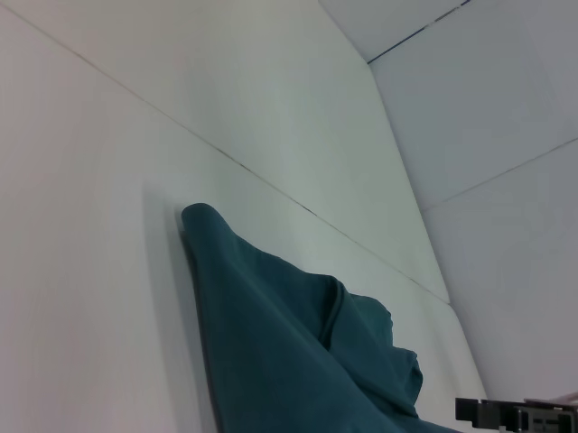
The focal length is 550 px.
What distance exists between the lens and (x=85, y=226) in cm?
30.7

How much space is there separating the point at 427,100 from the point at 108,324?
934 millimetres

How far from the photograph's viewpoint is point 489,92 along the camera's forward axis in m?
1.015

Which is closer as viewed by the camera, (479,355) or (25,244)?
(25,244)

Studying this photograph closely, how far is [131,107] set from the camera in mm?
395

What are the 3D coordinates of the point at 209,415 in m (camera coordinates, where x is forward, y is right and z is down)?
(0.325, -0.043, 0.115)

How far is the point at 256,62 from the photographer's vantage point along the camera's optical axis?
64.8cm

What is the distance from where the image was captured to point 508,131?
3.181ft

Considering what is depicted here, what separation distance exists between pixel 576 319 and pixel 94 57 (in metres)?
0.755

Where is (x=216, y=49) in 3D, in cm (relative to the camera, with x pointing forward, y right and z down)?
(56.5, -6.8, -17.5)

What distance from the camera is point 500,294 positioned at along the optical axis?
89.7 centimetres

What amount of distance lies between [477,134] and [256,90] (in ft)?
1.804

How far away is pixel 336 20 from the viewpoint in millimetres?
1087

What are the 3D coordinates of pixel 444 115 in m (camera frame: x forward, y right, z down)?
(1.060, 0.310, -0.200)

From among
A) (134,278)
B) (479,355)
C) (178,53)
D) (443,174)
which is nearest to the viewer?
(134,278)

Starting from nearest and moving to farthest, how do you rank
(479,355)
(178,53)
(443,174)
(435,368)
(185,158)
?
(185,158)
(178,53)
(435,368)
(479,355)
(443,174)

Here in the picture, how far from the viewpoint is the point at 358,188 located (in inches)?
30.28

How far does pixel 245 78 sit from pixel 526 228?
55.9cm

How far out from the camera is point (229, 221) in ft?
1.435

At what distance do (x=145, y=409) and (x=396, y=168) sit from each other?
81.6cm

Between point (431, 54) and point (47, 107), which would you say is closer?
point (47, 107)

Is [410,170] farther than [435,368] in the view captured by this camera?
Yes

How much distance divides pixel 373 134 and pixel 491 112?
0.725 ft
